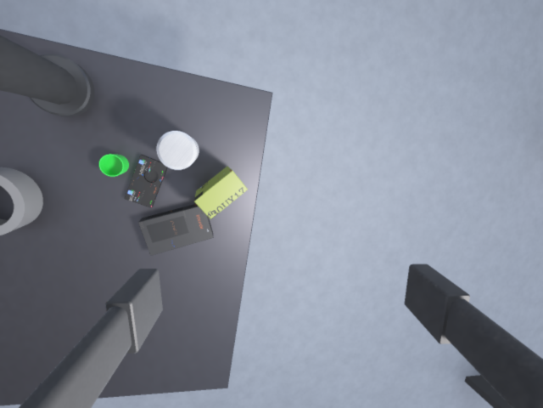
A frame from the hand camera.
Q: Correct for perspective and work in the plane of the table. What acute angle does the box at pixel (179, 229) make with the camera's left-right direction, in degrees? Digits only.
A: 12
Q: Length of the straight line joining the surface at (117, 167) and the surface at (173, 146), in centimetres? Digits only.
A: 17.1
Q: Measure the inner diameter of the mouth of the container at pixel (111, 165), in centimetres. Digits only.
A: 3.4
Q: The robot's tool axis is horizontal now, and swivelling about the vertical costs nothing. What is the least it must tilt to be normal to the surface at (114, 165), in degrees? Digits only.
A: 90
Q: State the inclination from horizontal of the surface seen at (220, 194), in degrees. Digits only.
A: 0
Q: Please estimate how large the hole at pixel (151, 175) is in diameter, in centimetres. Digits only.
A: 2.4
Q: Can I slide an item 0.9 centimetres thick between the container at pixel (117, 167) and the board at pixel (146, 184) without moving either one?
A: Yes
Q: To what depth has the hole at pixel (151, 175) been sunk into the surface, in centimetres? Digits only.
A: 0.6
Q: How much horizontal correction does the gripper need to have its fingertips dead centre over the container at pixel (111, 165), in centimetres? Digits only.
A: 18.6
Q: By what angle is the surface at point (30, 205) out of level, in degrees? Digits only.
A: 90
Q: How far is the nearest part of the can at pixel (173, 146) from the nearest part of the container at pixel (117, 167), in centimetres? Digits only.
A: 7.2
